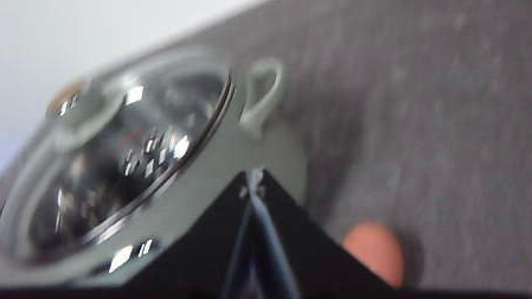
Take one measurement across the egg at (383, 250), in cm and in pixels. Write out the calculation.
True size ≈ 4.1 cm
Opposite edges: (353, 227), (404, 267)
Apparent size = √((404 − 353)² + (267 − 227)²) = 65 px
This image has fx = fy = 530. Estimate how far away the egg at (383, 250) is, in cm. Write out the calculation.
Distance = focal length × true size / apparent size = 530 × 4.1 / 65 = 33.4 cm
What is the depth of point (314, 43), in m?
0.67
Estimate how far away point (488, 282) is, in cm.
32.3
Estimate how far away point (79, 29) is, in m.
1.04
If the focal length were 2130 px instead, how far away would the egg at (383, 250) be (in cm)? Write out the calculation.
Distance = focal length × true size / apparent size = 2130 × 4.1 / 65 = 134.4 cm
